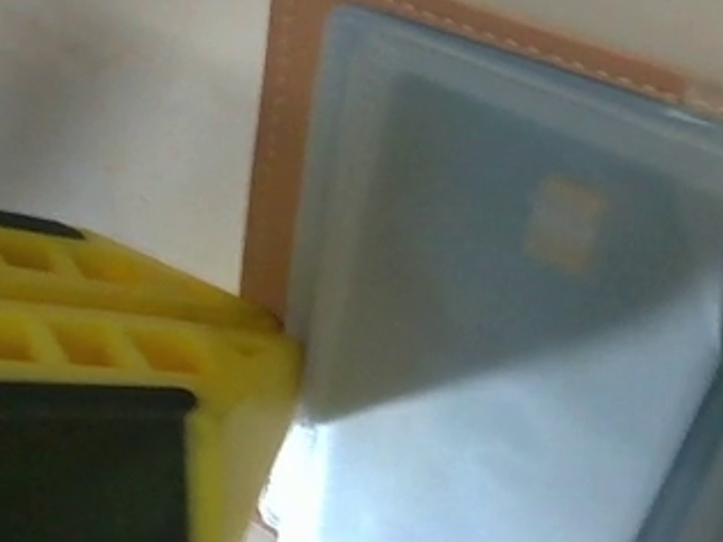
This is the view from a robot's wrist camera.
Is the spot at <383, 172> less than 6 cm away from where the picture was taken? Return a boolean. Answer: False
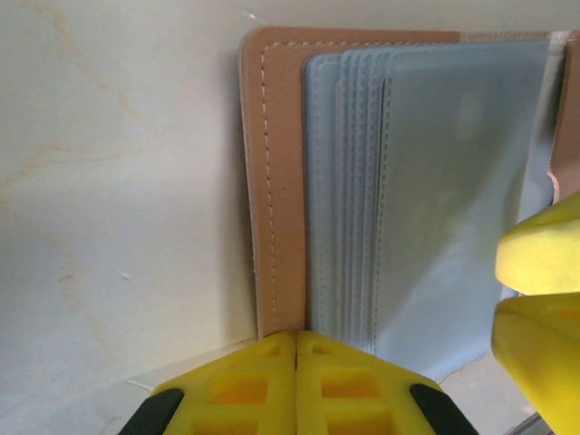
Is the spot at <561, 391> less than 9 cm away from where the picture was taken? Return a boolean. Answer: True
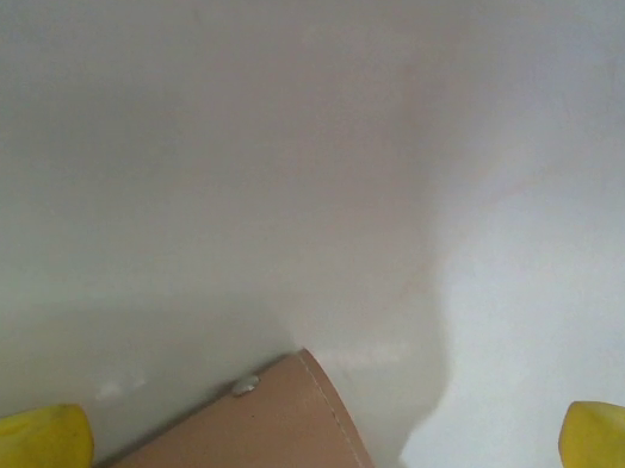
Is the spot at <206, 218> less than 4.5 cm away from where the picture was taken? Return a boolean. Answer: False
